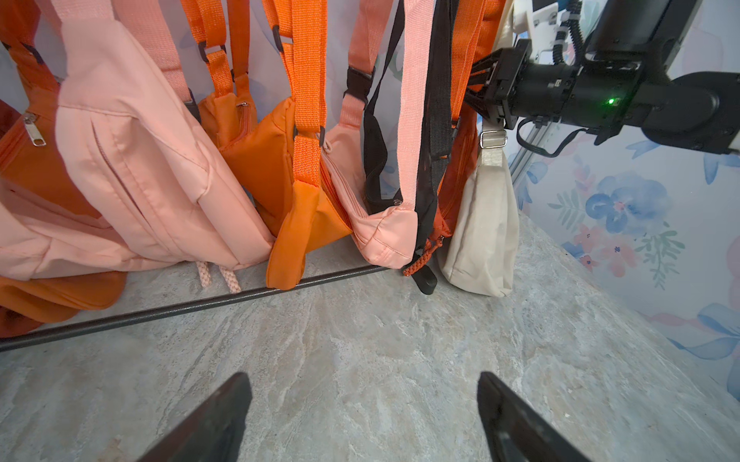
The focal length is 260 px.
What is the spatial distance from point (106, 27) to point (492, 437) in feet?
0.925

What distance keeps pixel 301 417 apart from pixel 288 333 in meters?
0.101

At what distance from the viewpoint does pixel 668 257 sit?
567 mm

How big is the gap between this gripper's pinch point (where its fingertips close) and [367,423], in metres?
0.270

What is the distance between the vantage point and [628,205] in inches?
24.35

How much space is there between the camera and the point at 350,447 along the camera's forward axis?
29.1 centimetres

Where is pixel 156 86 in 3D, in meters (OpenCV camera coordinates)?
(-0.144, -0.096, 0.179)

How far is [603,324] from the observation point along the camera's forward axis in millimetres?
526

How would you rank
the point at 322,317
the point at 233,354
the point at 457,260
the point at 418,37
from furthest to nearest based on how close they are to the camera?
the point at 457,260, the point at 322,317, the point at 233,354, the point at 418,37

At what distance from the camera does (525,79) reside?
11.96 inches

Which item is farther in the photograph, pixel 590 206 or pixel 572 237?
pixel 572 237

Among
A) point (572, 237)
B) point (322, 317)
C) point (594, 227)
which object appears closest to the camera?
point (322, 317)

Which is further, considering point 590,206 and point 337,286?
point 590,206

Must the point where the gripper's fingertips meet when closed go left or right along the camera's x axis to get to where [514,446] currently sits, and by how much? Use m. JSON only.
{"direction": "right", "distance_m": 0.043}

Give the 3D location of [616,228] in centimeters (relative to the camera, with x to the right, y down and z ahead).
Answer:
(62.8, -1.7, 64.3)

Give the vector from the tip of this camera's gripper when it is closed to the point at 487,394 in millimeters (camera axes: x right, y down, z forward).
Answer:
(41, -1, -9)

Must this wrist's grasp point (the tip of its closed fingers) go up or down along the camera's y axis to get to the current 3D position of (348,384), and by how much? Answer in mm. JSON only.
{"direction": "down", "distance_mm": 132}

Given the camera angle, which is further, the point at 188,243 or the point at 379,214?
the point at 379,214

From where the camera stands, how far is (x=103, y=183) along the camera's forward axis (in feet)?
0.618

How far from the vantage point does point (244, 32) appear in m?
0.272

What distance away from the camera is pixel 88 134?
0.170 m

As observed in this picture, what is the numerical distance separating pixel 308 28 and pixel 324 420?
362 millimetres

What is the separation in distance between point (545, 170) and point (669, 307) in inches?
16.38

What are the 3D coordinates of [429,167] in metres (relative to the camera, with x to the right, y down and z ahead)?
(0.071, -0.070, 0.285)

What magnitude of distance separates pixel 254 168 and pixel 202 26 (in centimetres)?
13.0

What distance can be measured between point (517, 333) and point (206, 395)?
47.9 cm

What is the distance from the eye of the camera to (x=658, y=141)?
0.796 feet
